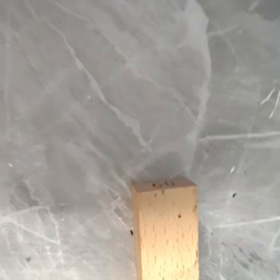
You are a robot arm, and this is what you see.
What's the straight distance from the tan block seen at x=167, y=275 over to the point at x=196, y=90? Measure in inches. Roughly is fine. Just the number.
3
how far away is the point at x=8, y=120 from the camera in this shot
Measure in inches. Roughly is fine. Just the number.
5
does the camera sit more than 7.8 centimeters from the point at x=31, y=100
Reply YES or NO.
YES
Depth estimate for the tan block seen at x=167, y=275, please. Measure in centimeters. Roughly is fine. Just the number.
13
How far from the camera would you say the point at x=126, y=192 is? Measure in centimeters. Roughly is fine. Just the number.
14
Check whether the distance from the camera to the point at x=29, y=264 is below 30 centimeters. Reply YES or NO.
YES
